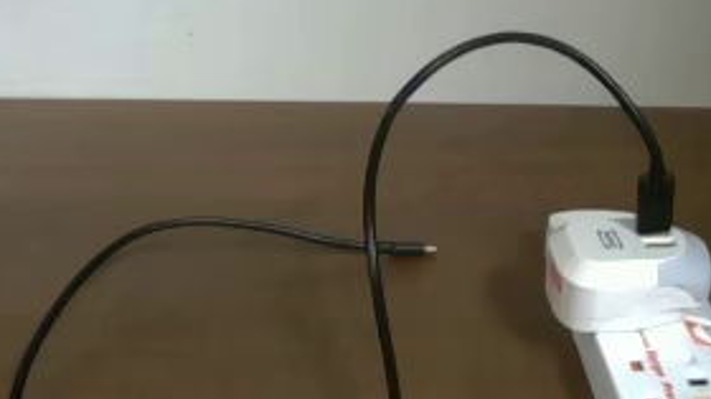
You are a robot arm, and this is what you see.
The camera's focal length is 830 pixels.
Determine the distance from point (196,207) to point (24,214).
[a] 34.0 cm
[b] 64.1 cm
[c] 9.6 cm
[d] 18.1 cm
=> c
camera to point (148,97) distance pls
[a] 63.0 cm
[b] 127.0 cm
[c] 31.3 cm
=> a
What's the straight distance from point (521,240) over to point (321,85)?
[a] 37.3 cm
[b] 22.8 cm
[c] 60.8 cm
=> b
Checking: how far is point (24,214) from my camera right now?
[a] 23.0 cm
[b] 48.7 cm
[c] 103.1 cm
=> b
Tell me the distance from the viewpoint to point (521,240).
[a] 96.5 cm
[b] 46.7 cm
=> b
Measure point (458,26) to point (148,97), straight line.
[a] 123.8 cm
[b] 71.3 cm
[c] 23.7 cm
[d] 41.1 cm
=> c
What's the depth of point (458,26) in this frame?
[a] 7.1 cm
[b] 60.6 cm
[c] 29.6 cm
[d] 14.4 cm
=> b
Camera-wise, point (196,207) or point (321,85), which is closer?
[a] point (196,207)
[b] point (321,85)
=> a
